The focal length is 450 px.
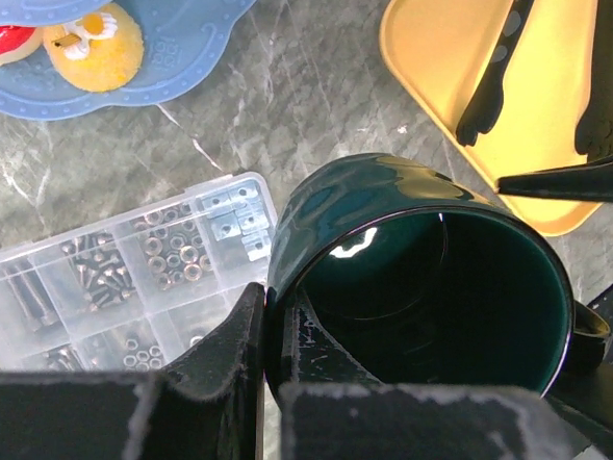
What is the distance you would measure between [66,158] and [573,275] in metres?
0.404

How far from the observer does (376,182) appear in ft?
0.444

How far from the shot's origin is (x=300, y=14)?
30.2 cm

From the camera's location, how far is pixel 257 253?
29.5 centimetres

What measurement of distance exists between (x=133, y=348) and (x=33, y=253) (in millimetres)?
87

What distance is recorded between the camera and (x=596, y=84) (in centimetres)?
32.2

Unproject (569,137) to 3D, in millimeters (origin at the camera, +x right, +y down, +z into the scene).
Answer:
(200, -70, 344)

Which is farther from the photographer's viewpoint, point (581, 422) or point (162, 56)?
point (162, 56)

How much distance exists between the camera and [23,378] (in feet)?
0.111

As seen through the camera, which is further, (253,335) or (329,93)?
(329,93)

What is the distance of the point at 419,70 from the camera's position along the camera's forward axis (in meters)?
0.318

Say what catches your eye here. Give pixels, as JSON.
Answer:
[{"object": "clear plastic compartment box", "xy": [120, 279]}]

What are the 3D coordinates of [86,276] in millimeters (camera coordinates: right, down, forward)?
(-140, 30, 283)

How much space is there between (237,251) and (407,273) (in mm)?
132

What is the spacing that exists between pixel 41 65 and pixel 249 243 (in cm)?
17.2

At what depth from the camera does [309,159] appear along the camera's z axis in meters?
0.325

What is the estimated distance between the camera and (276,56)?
1.004 feet

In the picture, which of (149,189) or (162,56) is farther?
(149,189)
